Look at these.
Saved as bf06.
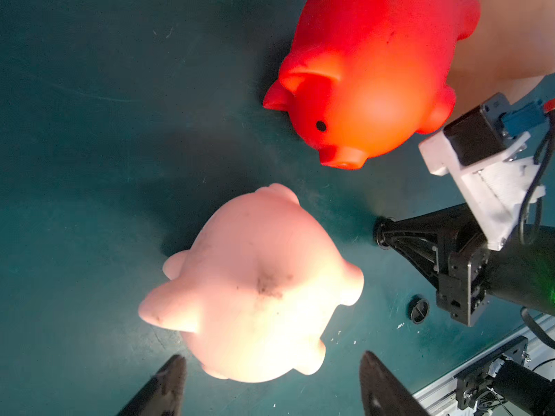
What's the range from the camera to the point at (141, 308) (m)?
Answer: ~0.11 m
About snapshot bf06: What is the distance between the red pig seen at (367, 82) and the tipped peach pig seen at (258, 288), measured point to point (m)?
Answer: ~0.12 m
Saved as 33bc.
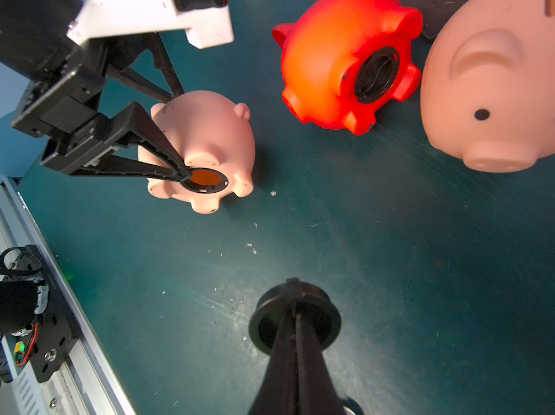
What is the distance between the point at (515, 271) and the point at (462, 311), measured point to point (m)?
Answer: ~0.05 m
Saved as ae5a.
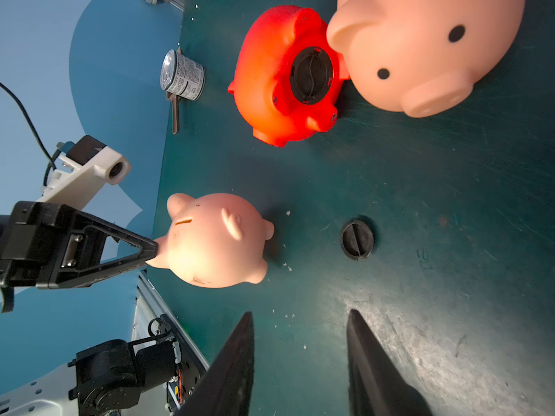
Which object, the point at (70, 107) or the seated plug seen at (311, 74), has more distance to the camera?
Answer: the point at (70, 107)
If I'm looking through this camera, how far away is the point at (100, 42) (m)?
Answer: ~0.56 m
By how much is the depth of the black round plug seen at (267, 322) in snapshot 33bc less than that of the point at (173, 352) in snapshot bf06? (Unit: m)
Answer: 0.10 m
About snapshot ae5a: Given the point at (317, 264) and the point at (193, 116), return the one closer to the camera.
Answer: the point at (317, 264)
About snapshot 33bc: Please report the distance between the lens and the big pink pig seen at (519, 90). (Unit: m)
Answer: ~0.12 m
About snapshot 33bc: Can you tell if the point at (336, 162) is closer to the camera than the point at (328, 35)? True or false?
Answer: false
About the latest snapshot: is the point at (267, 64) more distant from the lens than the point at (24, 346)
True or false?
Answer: false
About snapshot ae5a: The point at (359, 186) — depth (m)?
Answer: ~0.23 m
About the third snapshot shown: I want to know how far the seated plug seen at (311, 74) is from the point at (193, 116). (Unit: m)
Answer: ~0.39 m
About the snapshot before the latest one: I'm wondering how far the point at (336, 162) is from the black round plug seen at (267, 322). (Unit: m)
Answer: ~0.19 m
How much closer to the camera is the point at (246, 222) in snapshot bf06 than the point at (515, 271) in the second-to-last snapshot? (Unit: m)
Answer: 0.05 m
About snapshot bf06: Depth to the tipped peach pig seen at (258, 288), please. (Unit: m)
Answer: ~0.11 m
